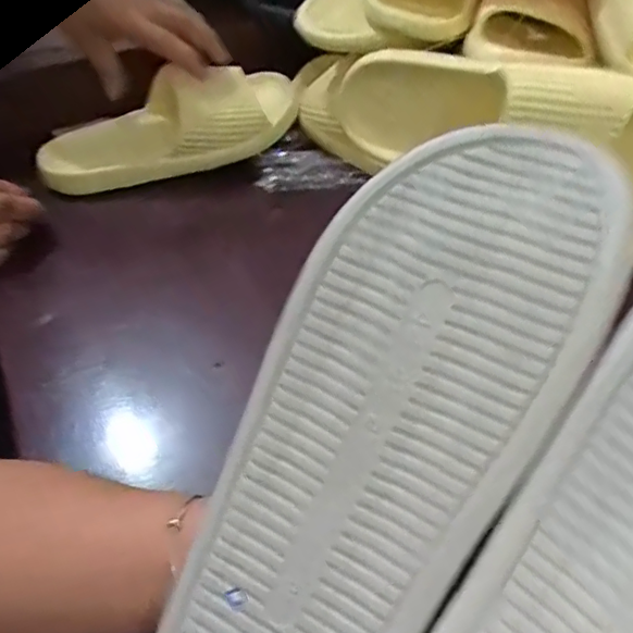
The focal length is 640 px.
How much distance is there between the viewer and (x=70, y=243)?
0.59 m

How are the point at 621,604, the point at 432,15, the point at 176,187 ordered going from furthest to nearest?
the point at 176,187 > the point at 432,15 > the point at 621,604

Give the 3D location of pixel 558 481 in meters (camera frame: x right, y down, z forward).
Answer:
(0.084, 0.057, 0.221)

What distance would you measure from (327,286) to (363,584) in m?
0.11

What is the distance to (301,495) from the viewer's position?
0.814 ft

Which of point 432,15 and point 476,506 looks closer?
point 476,506

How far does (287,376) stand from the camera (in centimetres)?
25.7

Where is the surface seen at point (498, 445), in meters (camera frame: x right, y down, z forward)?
(0.065, 0.046, 0.226)

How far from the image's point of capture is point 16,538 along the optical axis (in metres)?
0.30

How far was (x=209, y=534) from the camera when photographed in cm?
25.7

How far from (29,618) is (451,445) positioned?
0.21m

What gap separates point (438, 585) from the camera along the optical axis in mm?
228

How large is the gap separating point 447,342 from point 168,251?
422mm

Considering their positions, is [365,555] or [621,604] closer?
[621,604]

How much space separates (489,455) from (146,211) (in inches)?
18.23

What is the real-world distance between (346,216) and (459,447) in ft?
0.33

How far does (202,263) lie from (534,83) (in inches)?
13.90

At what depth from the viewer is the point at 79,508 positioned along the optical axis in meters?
0.31

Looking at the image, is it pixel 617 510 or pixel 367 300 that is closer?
pixel 617 510

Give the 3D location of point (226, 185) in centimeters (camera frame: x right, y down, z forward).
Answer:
(-8.6, -12.6, 61.1)

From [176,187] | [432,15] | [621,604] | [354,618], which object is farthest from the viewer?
[176,187]

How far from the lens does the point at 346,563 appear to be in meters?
0.24

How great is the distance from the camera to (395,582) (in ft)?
0.76
